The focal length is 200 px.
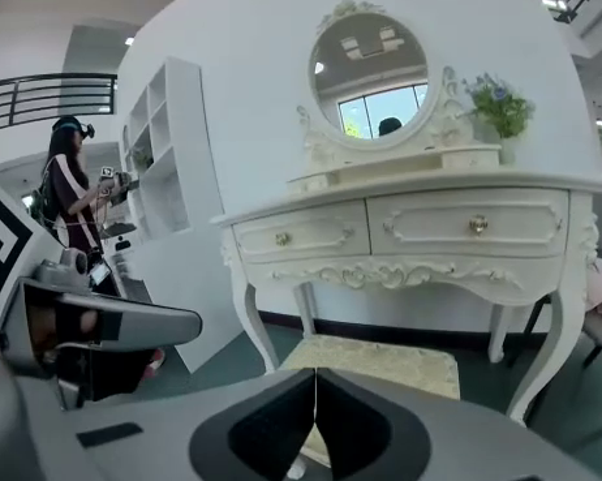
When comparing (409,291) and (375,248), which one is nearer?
(375,248)

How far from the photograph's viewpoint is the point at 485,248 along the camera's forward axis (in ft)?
0.858

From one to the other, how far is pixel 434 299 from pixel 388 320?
25.2 centimetres

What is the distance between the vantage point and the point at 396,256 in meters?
0.369

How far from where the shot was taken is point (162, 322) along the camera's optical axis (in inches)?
4.36

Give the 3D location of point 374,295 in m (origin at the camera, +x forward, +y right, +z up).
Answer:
(0.890, 0.358, -0.262)

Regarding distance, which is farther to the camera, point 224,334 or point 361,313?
point 224,334

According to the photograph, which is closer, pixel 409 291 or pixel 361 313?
pixel 409 291

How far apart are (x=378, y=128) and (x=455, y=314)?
2.773 ft

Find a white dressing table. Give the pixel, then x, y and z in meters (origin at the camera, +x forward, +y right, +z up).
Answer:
[416, 239], at (0.339, 0.217, 0.007)

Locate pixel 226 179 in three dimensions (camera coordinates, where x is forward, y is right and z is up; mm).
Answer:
(1181, -462, 384)

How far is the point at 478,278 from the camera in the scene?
27.5 cm

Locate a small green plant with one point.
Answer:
(499,106)

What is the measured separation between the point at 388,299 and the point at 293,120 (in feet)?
3.081

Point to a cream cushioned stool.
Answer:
(379, 364)

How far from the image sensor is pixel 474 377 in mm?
522

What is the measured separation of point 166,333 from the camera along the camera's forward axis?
4.38 inches

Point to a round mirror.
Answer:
[368, 64]

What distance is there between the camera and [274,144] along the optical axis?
0.934 metres

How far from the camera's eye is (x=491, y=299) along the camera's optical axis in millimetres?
264

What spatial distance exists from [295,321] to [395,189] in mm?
1109
